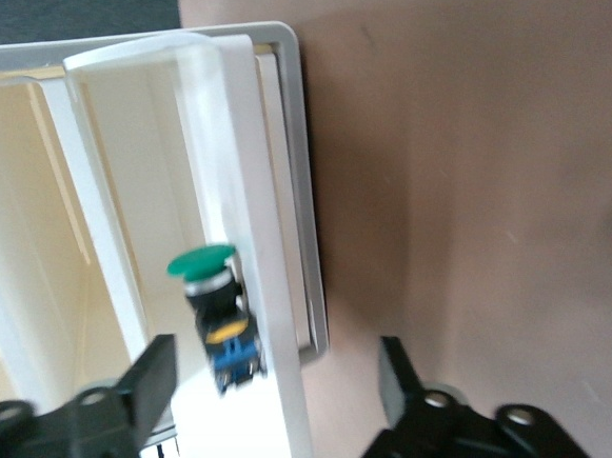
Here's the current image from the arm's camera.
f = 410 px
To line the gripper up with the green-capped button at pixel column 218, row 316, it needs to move 4 centimeters to the left.
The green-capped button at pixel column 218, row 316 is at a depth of 22 centimeters.
